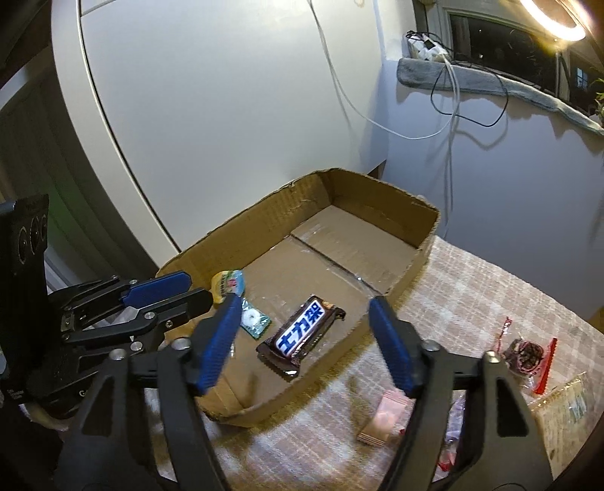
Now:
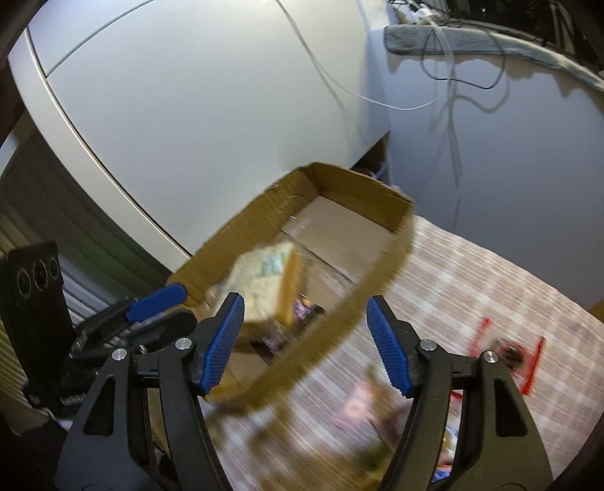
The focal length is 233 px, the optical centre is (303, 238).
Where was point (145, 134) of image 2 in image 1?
[163, 105]
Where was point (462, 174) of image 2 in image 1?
[453, 207]
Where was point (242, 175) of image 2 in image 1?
[250, 174]
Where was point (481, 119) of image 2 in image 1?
[478, 155]
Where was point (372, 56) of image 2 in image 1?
[383, 85]
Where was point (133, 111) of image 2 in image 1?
[157, 78]
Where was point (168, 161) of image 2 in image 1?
[179, 141]
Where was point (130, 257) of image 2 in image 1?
[110, 245]
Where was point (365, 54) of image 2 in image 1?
[377, 81]
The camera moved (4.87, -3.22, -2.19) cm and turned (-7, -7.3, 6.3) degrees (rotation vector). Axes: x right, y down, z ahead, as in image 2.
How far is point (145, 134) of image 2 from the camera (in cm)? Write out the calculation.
Match in image 1: (163, 105)
Lens distortion: too large to triangulate
Estimated depth ≈ 23.8 cm
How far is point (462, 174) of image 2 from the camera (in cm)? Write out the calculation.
Match in image 1: (453, 207)
Lens distortion: too large to triangulate
Estimated depth ≈ 52.9 cm
